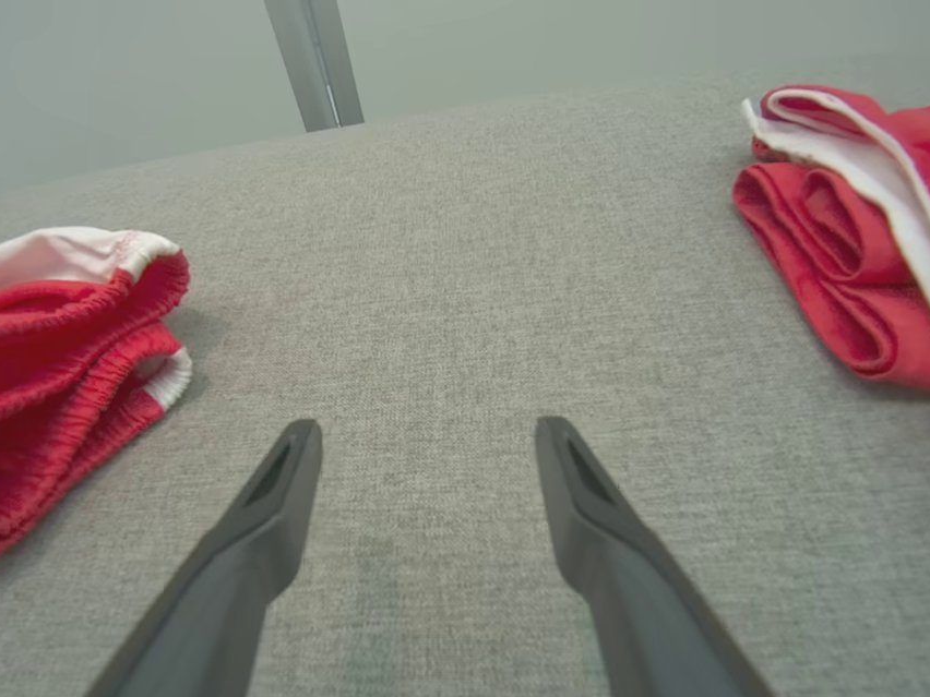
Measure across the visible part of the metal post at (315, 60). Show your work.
Real size ≈ 7.0 cm
Edges: (285, 68), (348, 53)
Apparent size = √((348 − 285)² + (68 − 53)²) = 65 px
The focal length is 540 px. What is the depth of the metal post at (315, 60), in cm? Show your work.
Distance from the camera = focal length × real size ÷ apparent size = 540 × 7.0 ÷ 65 = 58.2 cm
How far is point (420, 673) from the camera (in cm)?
11.2
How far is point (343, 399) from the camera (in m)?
0.161
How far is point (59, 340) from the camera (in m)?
0.146
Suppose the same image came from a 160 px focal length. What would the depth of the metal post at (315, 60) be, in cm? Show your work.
Distance from the camera = focal length × real size ÷ apparent size = 160 × 7.0 ÷ 65 = 17.2 cm
